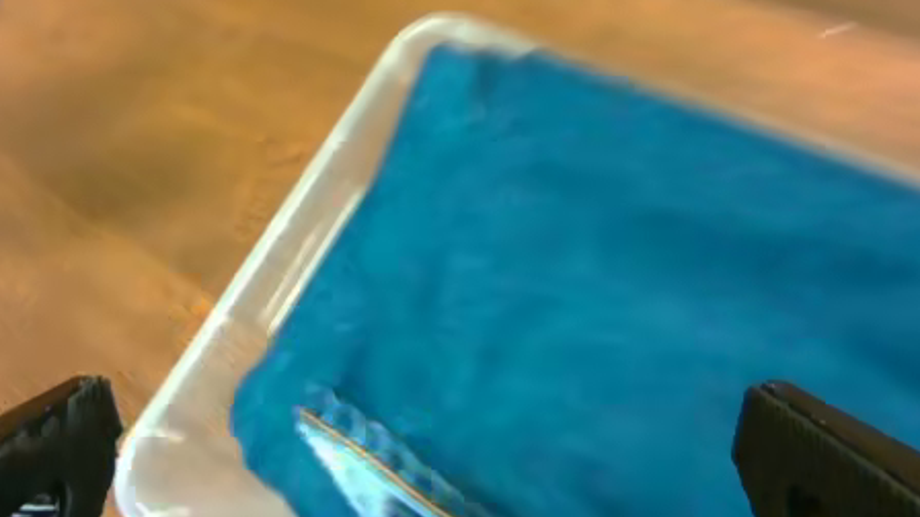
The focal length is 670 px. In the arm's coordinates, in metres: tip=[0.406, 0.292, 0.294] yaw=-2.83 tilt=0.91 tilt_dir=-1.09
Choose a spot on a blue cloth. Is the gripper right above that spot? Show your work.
Blue cloth: pixel (606, 261)
Spot straight below the gripper: (537, 483)
Offset right in the image ≈ 0.043 m
Offset up in the image ≈ 0.105 m
Image right, in the arm's axes = (cos(yaw), sin(yaw)) = (cos(-2.83), sin(-2.83)) = (-0.952, -0.307)
Image up, in the arm's axes = (-sin(yaw), cos(yaw)) = (0.307, -0.952)
Move = offset right * image right + offset up * image up = 0.043 * (-0.952, -0.307) + 0.105 * (0.307, -0.952) = (-0.009, -0.113) m
Goal = tip + move = (0.406, 0.292) + (-0.009, -0.113) = (0.397, 0.179) m
Length of the move = sqrt((-0.009)^2 + (-0.113)^2) = 0.113 m
Lined up (within 0.02 m)? 0.113 >= 0.02, so no
